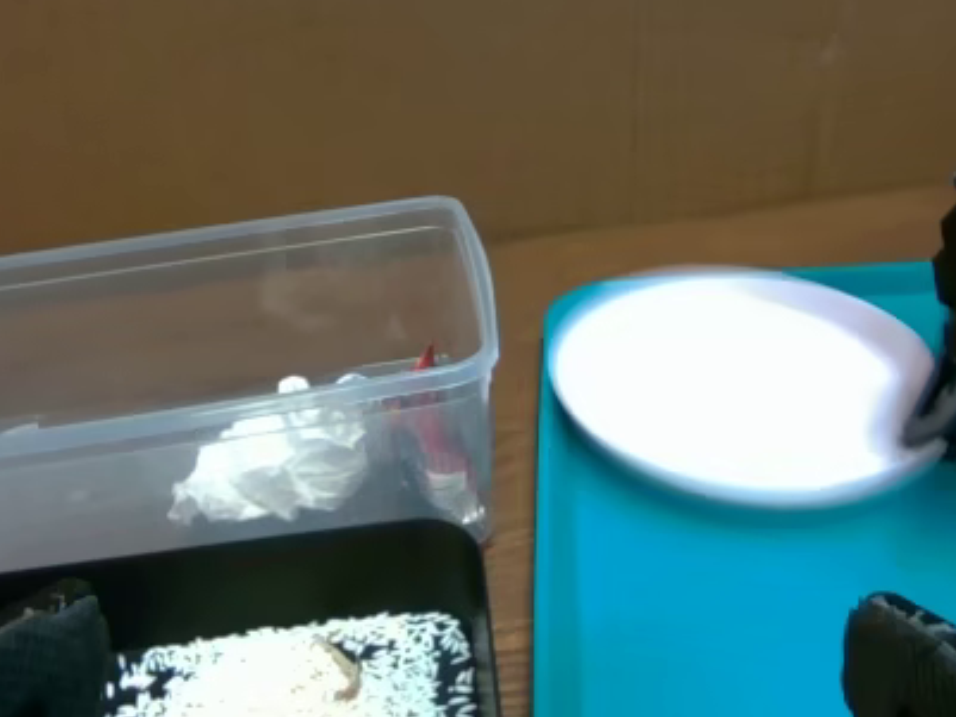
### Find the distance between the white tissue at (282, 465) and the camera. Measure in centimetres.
28.4 centimetres

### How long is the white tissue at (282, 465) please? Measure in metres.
0.064 metres

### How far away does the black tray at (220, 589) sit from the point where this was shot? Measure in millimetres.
288 millimetres

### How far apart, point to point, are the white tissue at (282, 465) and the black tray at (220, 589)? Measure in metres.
0.053 metres

